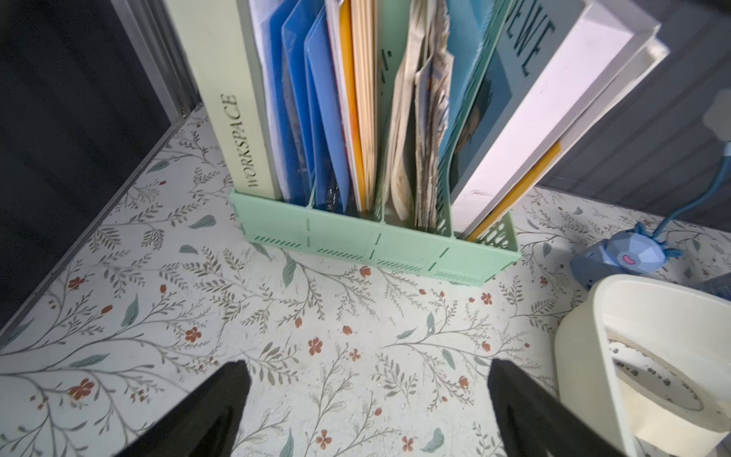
<question>What's the distance from my viewpoint to the mint-green file organizer at 356,245?
1) 0.984 m 2) 0.306 m 3) 1.763 m 4) 0.549 m</question>
<answer>2</answer>
<question>How far away does the box at 573,356 sit from the point where this was shot?
1) 0.279 m 2) 0.166 m</question>
<answer>1</answer>
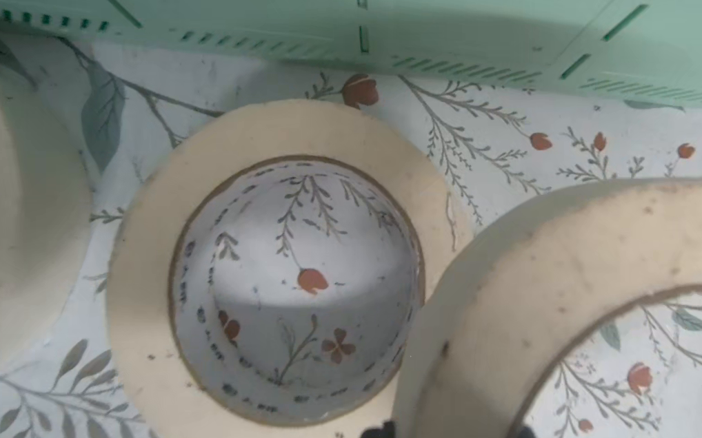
<question>What's the distance from my viewpoint to point 192,45?
1) 0.190 m 2) 0.287 m</question>
<answer>1</answer>
<question>How far away does point 407,202 sit from the point where this was shot?
1) 0.304 m 2) 0.593 m 3) 0.080 m 4) 0.156 m</question>
<answer>4</answer>
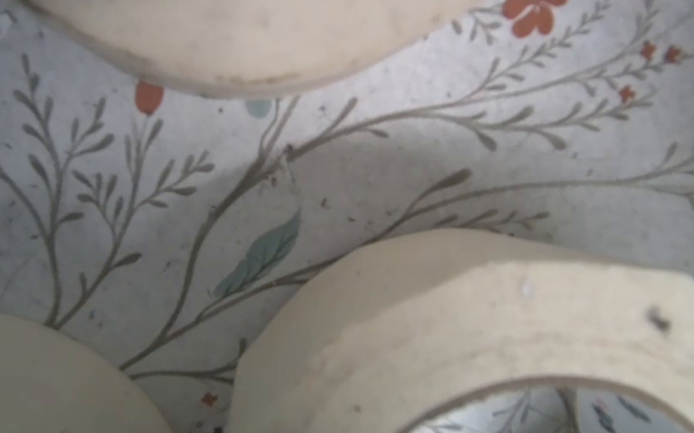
<question>What's the distance from my viewpoint to point 423,81?
1) 0.064 m 2) 0.101 m</question>
<answer>2</answer>
<question>How far away does point 397,121 sit from the point where this was shot?
1) 0.253 m 2) 0.401 m 3) 0.101 m 4) 0.160 m</question>
<answer>3</answer>
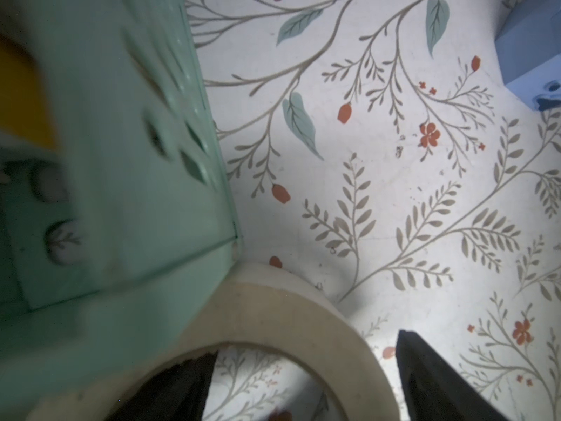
<question>What's the distance from my viewpoint to point 283,53?
1) 0.114 m 2) 0.250 m 3) 1.202 m 4) 0.548 m</question>
<answer>1</answer>
<question>How far away does point 382,398 sit from the point where this was shot?
1) 0.257 m 2) 0.137 m 3) 0.073 m</question>
<answer>3</answer>
